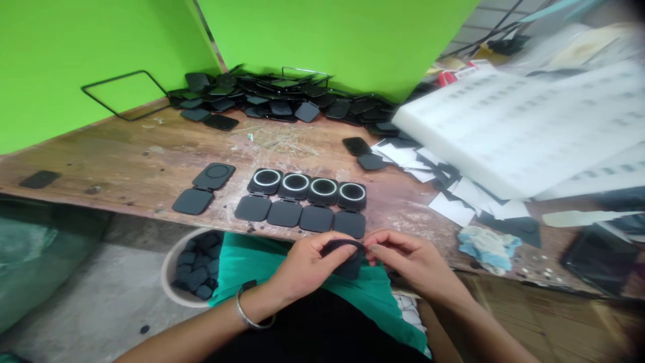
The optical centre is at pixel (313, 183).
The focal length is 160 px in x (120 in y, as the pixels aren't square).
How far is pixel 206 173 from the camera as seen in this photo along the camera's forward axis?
33.5 cm

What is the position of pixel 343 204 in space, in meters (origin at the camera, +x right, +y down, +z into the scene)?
(0.059, 0.055, 0.316)

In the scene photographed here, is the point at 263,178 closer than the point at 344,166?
Yes

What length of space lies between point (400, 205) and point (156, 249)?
125.7 centimetres

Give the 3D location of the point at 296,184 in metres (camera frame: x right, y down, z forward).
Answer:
(-0.036, 0.002, 0.335)

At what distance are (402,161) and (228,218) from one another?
40.6 cm

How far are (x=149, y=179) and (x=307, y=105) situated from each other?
1.437ft

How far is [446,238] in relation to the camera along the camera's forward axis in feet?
0.991

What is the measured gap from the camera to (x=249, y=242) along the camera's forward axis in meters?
0.411

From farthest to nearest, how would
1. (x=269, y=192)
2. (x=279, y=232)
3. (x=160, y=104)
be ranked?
1. (x=160, y=104)
2. (x=269, y=192)
3. (x=279, y=232)

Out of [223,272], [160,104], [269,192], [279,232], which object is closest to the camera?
[279,232]

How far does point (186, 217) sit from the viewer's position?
29.0 cm

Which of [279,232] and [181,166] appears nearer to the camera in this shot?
[279,232]

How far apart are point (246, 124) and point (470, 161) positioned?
54.1cm

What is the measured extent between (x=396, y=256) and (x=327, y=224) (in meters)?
0.131

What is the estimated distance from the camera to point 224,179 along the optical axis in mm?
332

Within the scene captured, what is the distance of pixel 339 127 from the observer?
458 millimetres

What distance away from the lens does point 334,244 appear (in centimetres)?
22.9

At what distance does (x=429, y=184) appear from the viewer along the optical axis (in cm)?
36.9

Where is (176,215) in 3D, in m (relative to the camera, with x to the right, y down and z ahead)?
(-0.248, 0.077, 0.290)

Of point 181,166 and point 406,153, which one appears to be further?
point 406,153

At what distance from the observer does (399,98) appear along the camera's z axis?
1.634ft

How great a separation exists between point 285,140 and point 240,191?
0.673 ft
